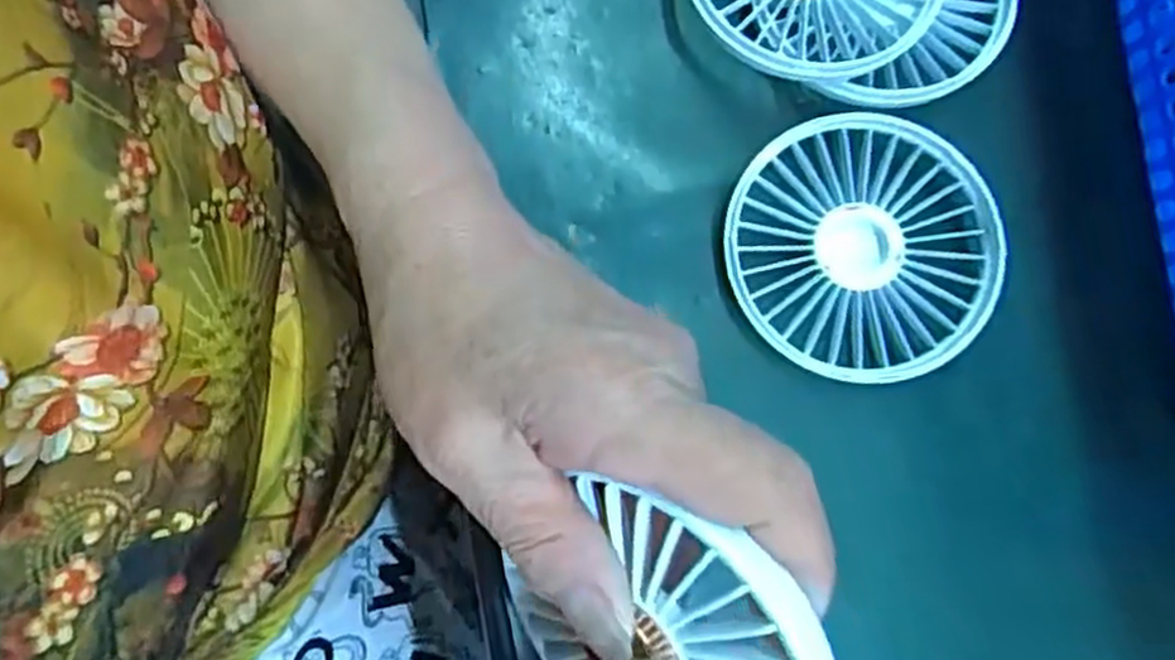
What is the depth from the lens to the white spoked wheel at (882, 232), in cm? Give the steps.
Edge pixels: (721, 248), (1007, 248)
Real span parallel to the image plane ≈ 9.8 cm
Apparent span = 1007 − 721 = 286 px
Focal length ≈ 910 px
Depth = focal length × real span ÷ apparent span = 910 × 9.8 ÷ 286 = 31.2 cm
